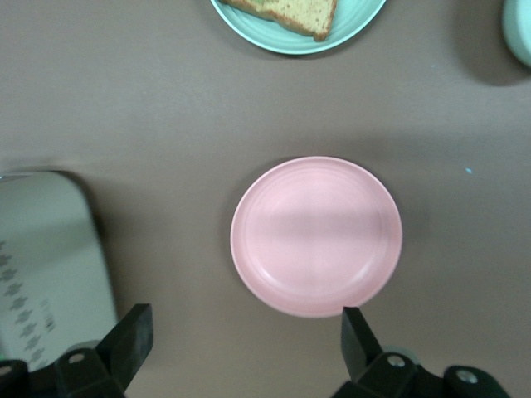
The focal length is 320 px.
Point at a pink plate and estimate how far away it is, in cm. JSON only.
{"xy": [316, 232], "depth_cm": 39.6}
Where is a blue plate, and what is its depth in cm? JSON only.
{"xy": [353, 16], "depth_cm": 32.6}
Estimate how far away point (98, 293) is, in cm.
38.0
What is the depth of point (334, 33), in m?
0.330
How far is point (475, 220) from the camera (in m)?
0.385
